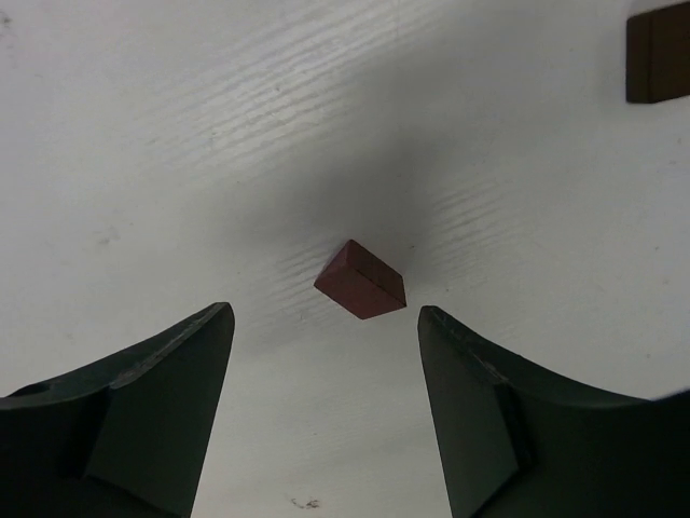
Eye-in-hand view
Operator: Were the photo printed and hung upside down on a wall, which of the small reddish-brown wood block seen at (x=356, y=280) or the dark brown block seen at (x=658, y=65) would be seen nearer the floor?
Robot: The dark brown block.
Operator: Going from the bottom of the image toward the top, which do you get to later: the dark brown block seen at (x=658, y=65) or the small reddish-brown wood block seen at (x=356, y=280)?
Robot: The dark brown block.
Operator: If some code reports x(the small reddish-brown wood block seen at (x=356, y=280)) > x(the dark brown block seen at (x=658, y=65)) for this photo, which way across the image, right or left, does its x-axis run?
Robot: Left.
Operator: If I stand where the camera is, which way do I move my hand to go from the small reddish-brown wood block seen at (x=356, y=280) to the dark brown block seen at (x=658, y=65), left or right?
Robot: Right.
